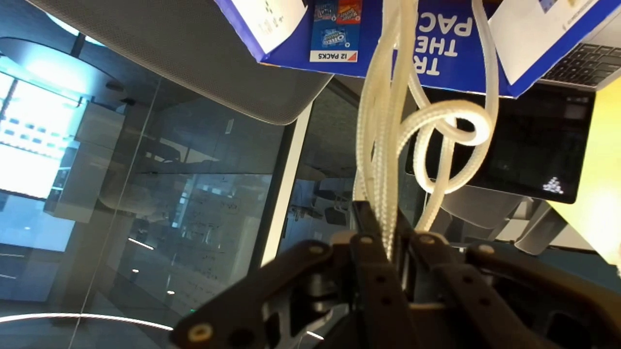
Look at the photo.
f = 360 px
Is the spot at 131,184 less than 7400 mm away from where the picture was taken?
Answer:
Yes.
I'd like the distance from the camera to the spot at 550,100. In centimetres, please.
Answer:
Approx. 65.3 cm.
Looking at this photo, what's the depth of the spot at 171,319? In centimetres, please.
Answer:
Approx. 328.9 cm.
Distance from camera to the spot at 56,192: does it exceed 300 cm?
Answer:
Yes.
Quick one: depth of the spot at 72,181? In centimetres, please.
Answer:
Approx. 386.7 cm.
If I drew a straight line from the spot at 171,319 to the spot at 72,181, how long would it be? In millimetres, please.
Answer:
Approx. 1909 mm.
